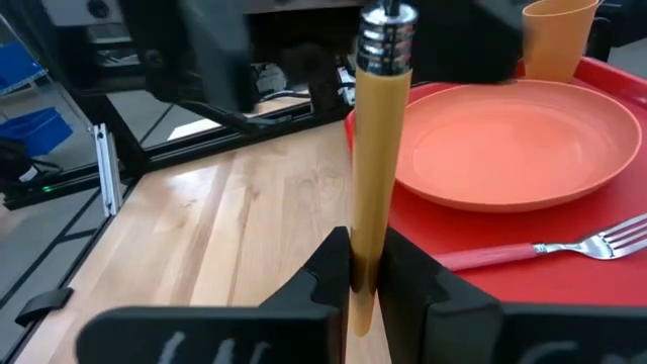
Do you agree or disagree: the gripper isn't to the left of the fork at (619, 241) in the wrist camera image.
disagree
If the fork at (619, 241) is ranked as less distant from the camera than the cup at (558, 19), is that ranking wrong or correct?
correct
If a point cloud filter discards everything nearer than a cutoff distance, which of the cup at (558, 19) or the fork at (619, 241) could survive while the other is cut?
the cup
